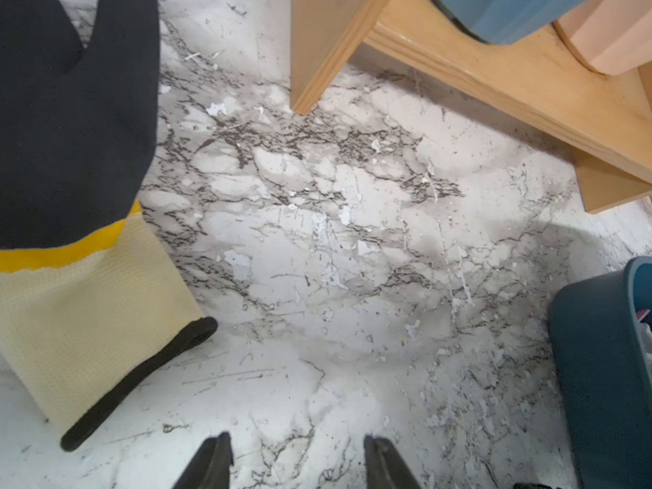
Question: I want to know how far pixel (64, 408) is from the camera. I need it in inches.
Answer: 5.0 inches

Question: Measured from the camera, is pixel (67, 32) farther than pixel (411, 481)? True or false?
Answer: True

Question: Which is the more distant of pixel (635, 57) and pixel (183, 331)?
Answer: Pixel (635, 57)

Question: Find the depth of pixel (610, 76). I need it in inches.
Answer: 13.7 inches

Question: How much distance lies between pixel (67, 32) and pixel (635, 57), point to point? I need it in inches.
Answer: 15.1 inches

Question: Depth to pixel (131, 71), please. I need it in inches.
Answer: 6.1 inches

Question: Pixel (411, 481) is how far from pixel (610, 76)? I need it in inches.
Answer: 15.6 inches

